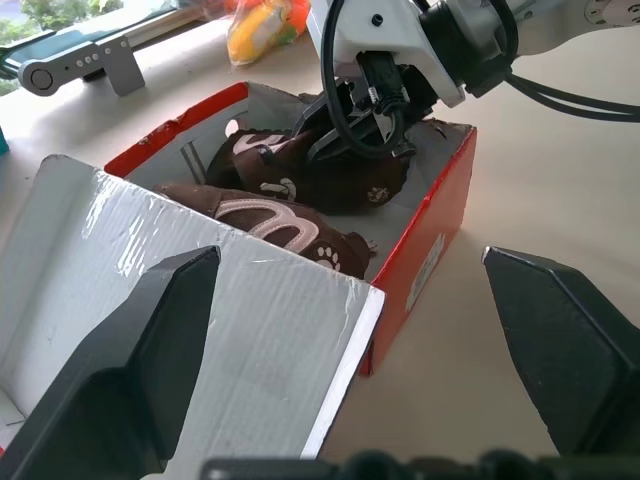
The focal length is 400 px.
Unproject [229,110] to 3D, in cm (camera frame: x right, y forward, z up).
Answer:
(-6.3, 27.4, 9.3)

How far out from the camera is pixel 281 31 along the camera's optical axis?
19.15 inches

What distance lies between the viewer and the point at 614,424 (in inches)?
2.43

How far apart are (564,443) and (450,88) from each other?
0.185 m

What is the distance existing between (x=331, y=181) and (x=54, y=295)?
160 mm

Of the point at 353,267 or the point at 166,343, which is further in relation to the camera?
the point at 353,267

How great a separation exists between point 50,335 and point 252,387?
0.395ft

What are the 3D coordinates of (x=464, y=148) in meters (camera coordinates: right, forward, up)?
(0.078, 0.212, 0.051)

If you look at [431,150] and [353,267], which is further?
[431,150]

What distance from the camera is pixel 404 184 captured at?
0.902 feet

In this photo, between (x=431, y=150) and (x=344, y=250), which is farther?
(x=431, y=150)

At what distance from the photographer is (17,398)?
7.67 inches

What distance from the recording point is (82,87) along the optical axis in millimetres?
501

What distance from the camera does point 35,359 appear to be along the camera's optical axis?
0.196 meters

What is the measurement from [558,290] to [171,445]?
0.078 m

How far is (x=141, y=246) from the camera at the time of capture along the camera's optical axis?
18.2 centimetres

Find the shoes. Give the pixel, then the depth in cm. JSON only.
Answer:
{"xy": [300, 180], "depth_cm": 23.5}

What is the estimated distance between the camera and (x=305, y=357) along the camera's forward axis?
0.141 m
